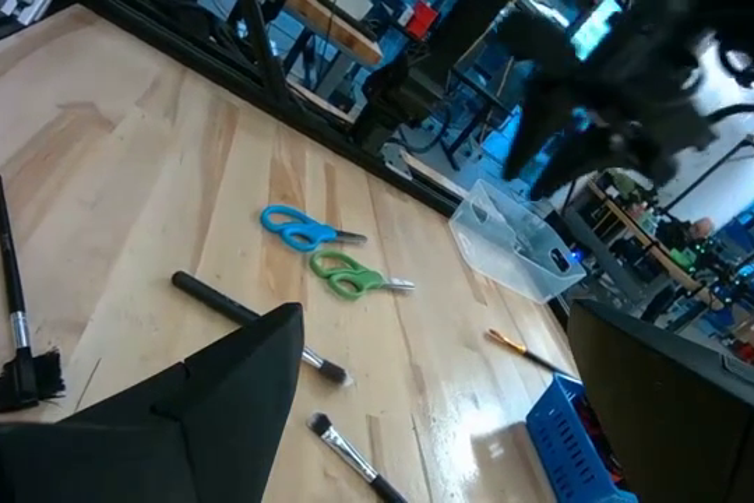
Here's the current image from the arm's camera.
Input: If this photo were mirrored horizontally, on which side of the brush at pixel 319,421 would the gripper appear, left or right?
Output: left
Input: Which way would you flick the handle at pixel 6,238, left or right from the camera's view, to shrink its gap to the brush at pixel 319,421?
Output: right
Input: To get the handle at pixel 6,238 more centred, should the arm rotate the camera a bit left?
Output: yes
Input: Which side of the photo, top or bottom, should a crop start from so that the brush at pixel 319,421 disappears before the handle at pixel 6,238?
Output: bottom
